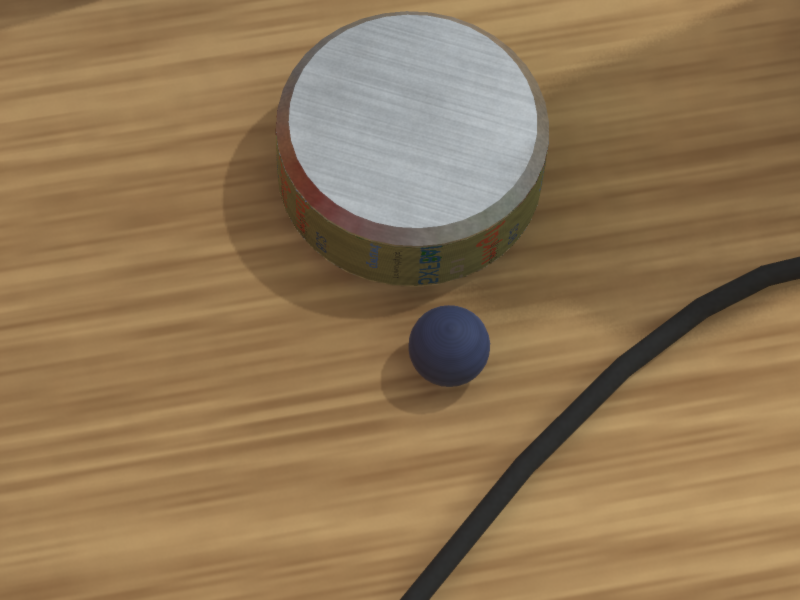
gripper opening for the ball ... 24 millimeters.
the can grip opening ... 84 millimeters.
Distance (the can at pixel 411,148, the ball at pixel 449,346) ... 64 millimeters.
